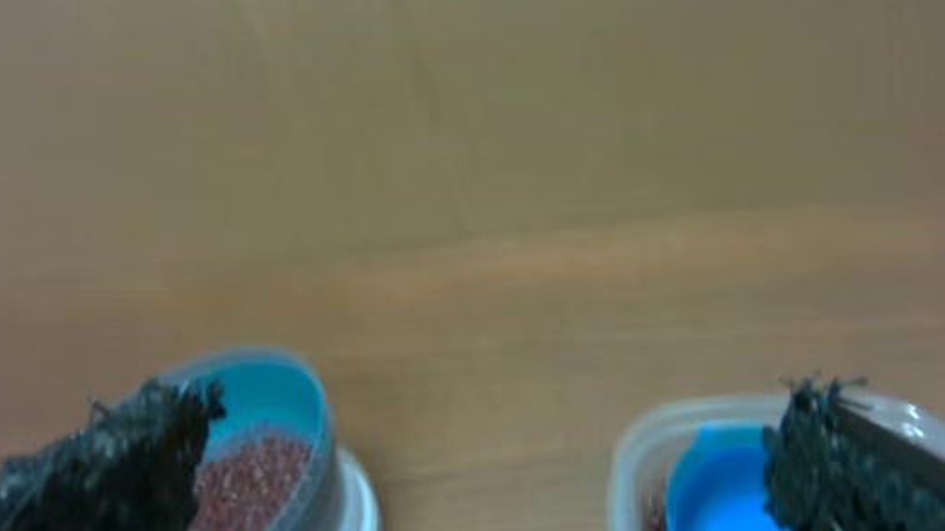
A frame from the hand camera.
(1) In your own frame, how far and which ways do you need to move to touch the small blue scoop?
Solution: Right by 10.7cm / down by 18.3cm / forward by 13.3cm
